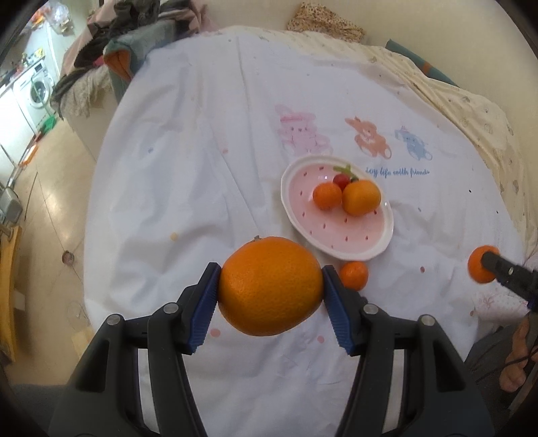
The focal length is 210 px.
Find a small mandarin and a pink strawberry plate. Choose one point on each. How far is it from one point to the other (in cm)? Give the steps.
Small mandarin: at (326, 195), depth ≈ 29.6 cm
Pink strawberry plate: at (366, 242), depth ≈ 29.7 cm
Gap across the image ≈ 9.7 cm
Depth gap = 29.7 − 29.6 = 0.1 cm
Total distance = √(gap across the image² + depth gap²) = √(9.7² + 0.1²) = 9.7 cm
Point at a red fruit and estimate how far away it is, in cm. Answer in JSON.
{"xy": [341, 180], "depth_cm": 32.8}
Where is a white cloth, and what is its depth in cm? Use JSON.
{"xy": [189, 161], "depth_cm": 30.2}
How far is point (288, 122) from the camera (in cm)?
40.4
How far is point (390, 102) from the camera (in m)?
0.551
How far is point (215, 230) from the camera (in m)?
0.257
